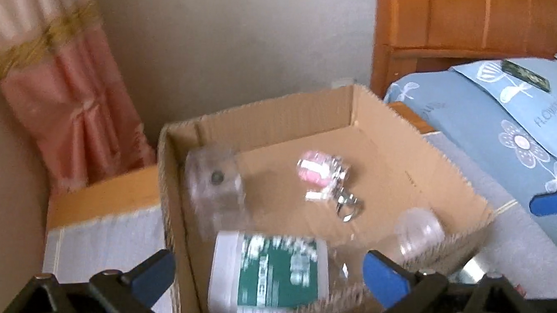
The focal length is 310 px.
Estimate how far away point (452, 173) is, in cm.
24.7
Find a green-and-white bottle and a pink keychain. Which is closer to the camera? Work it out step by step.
Green-and-white bottle: at (268, 275), depth ≈ 21.0 cm
Pink keychain: at (319, 171), depth ≈ 31.4 cm
Comparison: 21.0 < 31.4
Answer: green-and-white bottle
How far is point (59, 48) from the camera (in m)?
0.406
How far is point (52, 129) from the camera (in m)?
0.509
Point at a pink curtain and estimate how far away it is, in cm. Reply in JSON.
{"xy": [64, 87], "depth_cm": 45.8}
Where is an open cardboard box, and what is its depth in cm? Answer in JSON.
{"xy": [273, 117], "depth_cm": 37.0}
